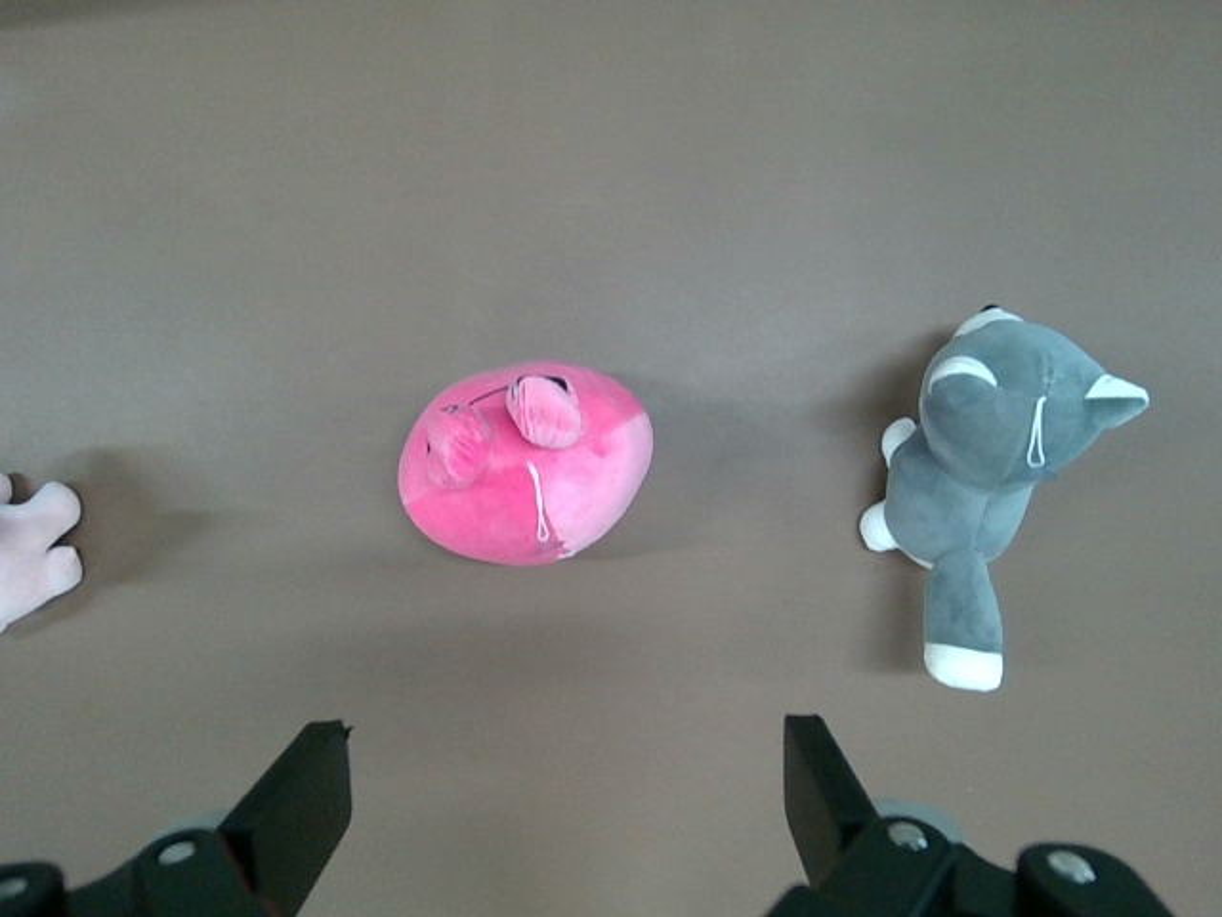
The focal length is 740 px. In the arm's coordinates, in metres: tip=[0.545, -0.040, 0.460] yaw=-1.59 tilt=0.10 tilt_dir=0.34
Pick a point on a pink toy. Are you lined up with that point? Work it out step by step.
Pink toy: at (524, 463)
Where the gripper would land: (617, 519)
Gap right in the image ≈ -0.055 m
Gap up in the image ≈ 0.052 m
Image right, in the arm's axes = (cos(yaw), sin(yaw)) = (cos(-1.59), sin(-1.59)) = (-0.019, -1.000)
Image up, in the arm's axes = (-sin(yaw), cos(yaw)) = (1.000, -0.019)
Move = gap right · image right + gap up · image up = -0.055 · (-0.019, -1.000) + 0.052 · (1.000, -0.019) = (0.053, 0.054) m
Target = tip + move = (0.545, -0.040) + (0.053, 0.054) = (0.598, 0.014) m
Distance to move = √(0.053² + 0.054²) = 0.076 m
Lined up (within 0.02 m)? 0.076 ≥ 0.02, so no
